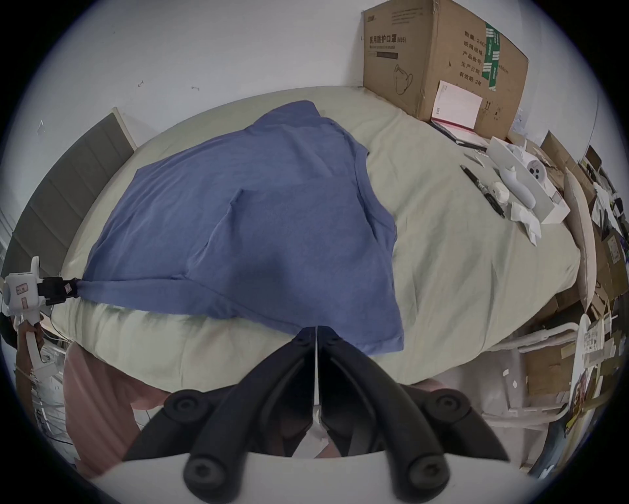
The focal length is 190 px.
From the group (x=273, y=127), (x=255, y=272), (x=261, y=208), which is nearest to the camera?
(x=255, y=272)

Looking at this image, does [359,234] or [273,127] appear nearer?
[359,234]

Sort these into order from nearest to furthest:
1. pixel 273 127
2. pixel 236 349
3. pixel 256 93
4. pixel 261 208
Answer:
1. pixel 236 349
2. pixel 261 208
3. pixel 273 127
4. pixel 256 93

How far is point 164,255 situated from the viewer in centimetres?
21.4

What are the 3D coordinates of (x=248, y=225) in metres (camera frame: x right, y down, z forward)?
(-0.081, -0.033, 0.220)

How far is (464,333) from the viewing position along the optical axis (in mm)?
138

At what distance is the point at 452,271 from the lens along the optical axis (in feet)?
0.575

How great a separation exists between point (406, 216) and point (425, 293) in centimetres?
10.4

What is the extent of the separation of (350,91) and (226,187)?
0.786 m

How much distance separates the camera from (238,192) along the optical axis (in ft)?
0.837

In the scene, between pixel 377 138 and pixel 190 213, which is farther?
pixel 377 138

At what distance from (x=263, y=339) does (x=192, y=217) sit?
215mm

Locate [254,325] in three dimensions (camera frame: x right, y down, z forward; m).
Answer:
(-0.057, 0.070, 0.164)

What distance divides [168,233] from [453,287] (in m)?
0.398

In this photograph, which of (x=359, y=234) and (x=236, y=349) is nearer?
(x=236, y=349)

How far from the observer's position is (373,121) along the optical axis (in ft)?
1.292

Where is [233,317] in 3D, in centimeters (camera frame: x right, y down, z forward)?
(-8.2, 6.5, 16.9)

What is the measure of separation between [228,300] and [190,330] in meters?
0.062

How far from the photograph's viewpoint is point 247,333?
0.160m

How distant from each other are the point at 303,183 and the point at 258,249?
11.8cm

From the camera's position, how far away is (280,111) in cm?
38.2

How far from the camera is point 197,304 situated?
17.1 centimetres

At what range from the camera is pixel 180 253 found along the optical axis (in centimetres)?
21.3
